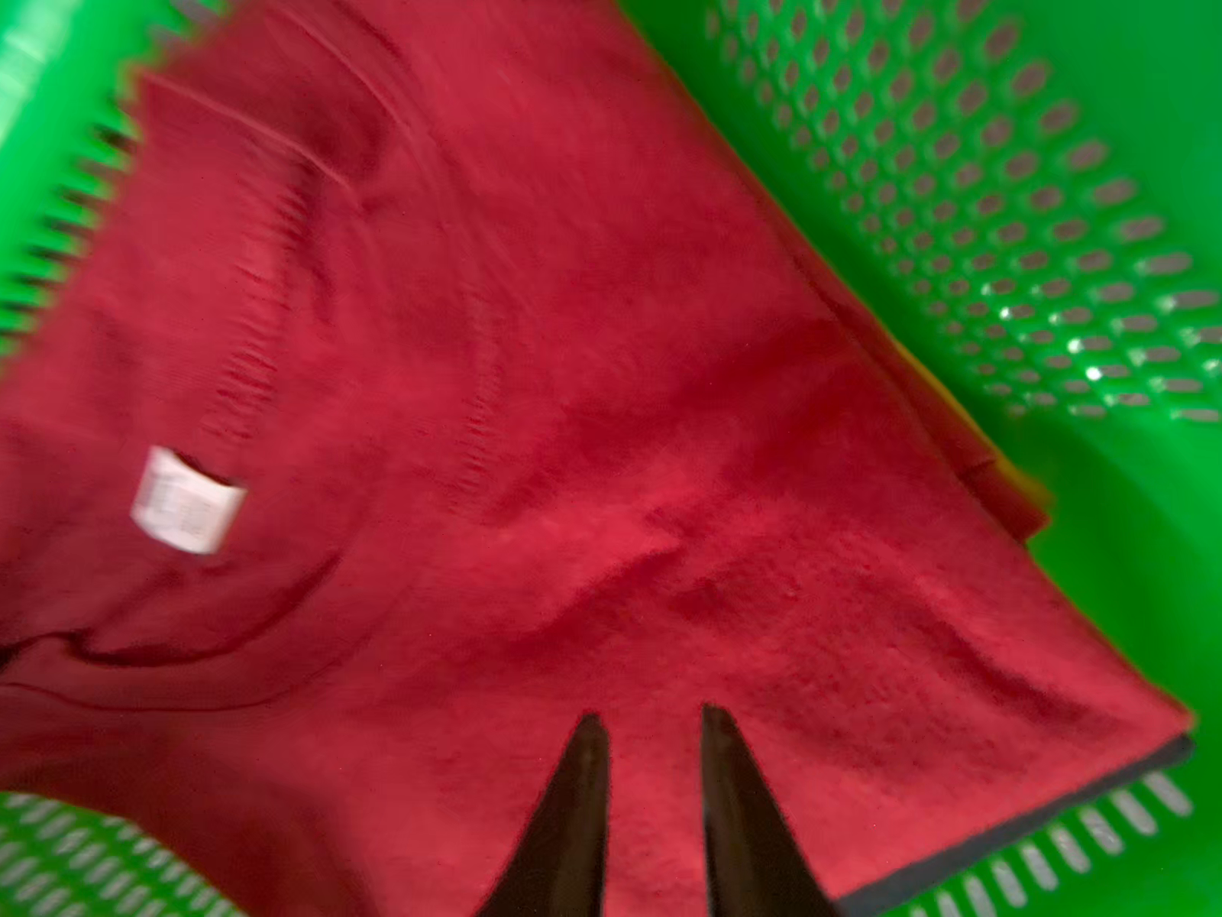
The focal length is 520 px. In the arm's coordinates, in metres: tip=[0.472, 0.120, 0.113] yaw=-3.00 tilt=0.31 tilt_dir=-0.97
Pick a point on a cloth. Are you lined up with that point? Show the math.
Cloth: pixel (439, 291)
Spot straight below the gripper: (675, 614)
Gap right in the picture ≈ -0.061 m
Gap up in the picture ≈ 0.080 m
Picture right, in the arm's axes = (cos(yaw), sin(yaw)) = (cos(-3.00), sin(-3.00)) = (-0.990, -0.141)
Picture up, in the arm's axes = (-sin(yaw), cos(yaw)) = (0.141, -0.990)
Move = gap right × picture right + gap up × picture up = -0.061 × (-0.990, -0.141) + 0.080 × (0.141, -0.990) = (0.072, -0.071) m
Goal = tip + move = (0.472, 0.120) + (0.072, -0.071) = (0.544, 0.049) m
Distance to move = √(0.072² + (-0.071)²) = 0.101 m
Lined up (within 0.02 m)? 0.101 ≥ 0.02, so no
